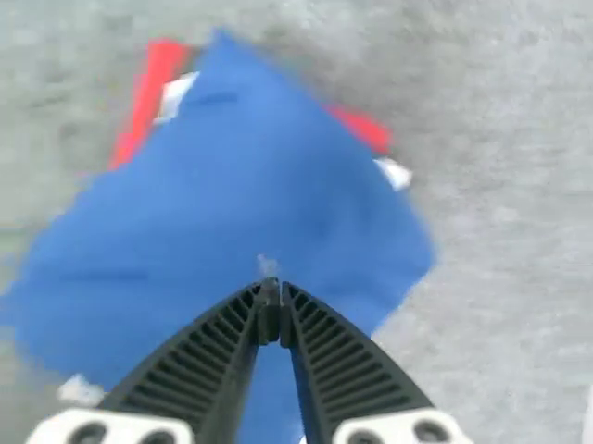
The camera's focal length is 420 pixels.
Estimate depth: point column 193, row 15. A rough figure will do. Around 232 millimetres
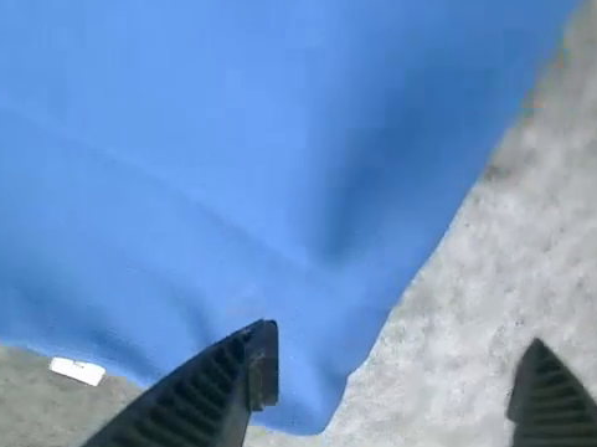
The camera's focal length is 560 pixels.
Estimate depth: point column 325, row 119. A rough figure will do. Around 152 millimetres
